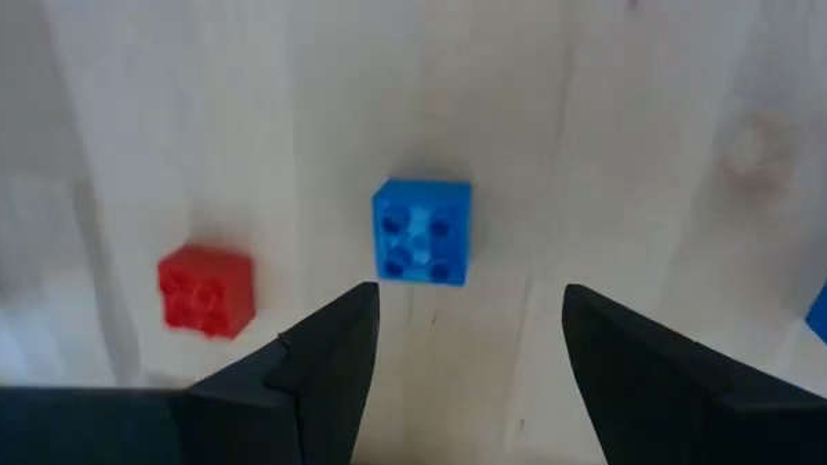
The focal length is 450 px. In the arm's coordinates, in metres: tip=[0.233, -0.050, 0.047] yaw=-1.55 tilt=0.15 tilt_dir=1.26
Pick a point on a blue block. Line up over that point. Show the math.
Blue block: at (420, 207)
Where the gripper would land: (480, 233)
Gap right in the image ~ -0.020 m
Gap up in the image ~ 0.014 m
Image right, in the arm's axes = (cos(yaw), sin(yaw)) = (cos(-1.55), sin(-1.55)) = (0.021, -1.000)
Image up, in the arm's axes = (-sin(yaw), cos(yaw)) = (1.000, 0.021)
Move = gap right * image right + gap up * image up = -0.020 * (0.021, -1.000) + 0.014 * (1.000, 0.021) = (0.014, 0.020) m
Target = tip + move = (0.233, -0.050) + (0.014, 0.020) = (0.247, -0.030) m
Length of the move = sqrt(0.014**2 + 0.020**2) = 0.024 m
Lined up before the move (within 0.02 m)? 0.024 >= 0.02, so no
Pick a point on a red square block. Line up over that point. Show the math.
Red square block: at (206, 273)
Where the gripper would land: (480, 233)
Gap right in the image ~ -0.109 m
Gap up in the image ~ -0.019 m
Image right, in the arm's axes = (cos(yaw), sin(yaw)) = (cos(-1.55), sin(-1.55)) = (0.021, -1.000)
Image up, in the arm's axes = (-sin(yaw), cos(yaw)) = (1.000, 0.021)
Move = gap right * image right + gap up * image up = -0.109 * (0.021, -1.000) + (-0.019) * (1.000, 0.021) = (-0.021, 0.109) m
Target = tip + move = (0.233, -0.050) + (-0.021, 0.109) = (0.212, 0.059) m
Length of the move = sqrt((-0.021)**2 + 0.109**2) = 0.111 m
Lined up before the move (within 0.02 m)? 0.111 >= 0.02, so no
